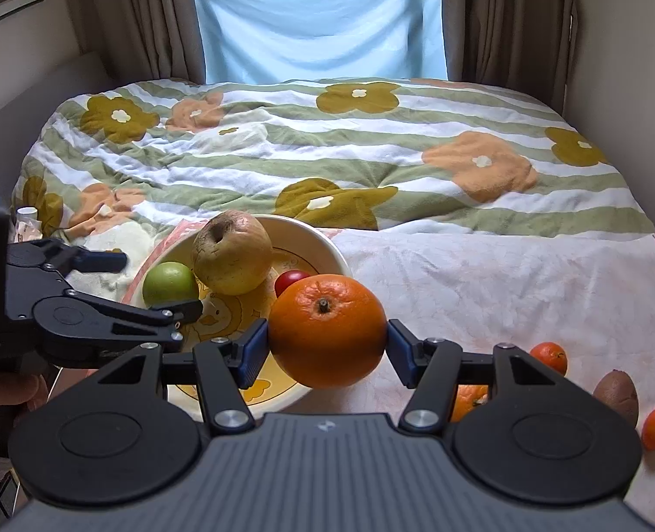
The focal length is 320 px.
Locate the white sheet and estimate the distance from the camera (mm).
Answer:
(495, 285), 270 mm

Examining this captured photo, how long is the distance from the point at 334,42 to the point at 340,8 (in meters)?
0.17

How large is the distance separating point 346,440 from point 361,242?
0.28m

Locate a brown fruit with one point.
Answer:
[616,392]

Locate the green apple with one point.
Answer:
[169, 281]

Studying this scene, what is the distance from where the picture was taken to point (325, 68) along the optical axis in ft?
4.17

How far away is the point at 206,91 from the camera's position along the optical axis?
1.10 metres

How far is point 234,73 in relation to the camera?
1.32 meters

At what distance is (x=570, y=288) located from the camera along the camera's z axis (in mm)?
255

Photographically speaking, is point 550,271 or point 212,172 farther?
point 212,172

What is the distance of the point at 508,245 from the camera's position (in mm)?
313

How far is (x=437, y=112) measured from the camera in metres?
0.84

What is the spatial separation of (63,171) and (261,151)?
667 millimetres

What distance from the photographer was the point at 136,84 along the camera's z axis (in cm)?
106.4

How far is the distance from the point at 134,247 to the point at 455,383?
718 mm

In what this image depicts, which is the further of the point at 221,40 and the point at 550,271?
the point at 221,40

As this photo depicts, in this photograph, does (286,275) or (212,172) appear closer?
(286,275)

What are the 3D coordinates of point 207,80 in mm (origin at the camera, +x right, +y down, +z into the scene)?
(-610, -933, 1361)

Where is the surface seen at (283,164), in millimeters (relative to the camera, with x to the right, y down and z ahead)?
(-107, -247, 759)

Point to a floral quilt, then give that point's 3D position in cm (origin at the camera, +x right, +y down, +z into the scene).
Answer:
[365, 155], at (9.0, -26.3, 73.8)

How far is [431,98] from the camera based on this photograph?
35.19 inches
